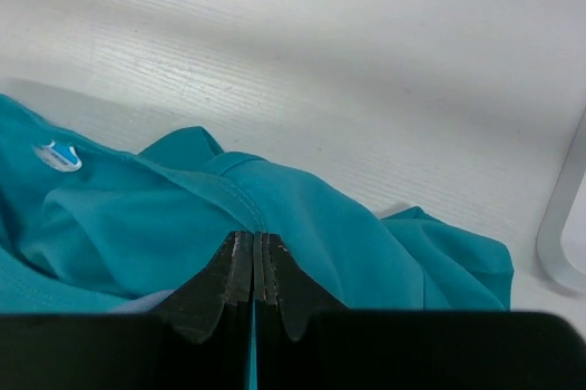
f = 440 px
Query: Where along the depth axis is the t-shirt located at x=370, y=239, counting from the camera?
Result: approx. 8.8 inches
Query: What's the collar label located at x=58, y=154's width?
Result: approx. 0.6 inches
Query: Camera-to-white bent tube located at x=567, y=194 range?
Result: approx. 9.3 inches
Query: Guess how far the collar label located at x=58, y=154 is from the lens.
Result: approx. 9.2 inches
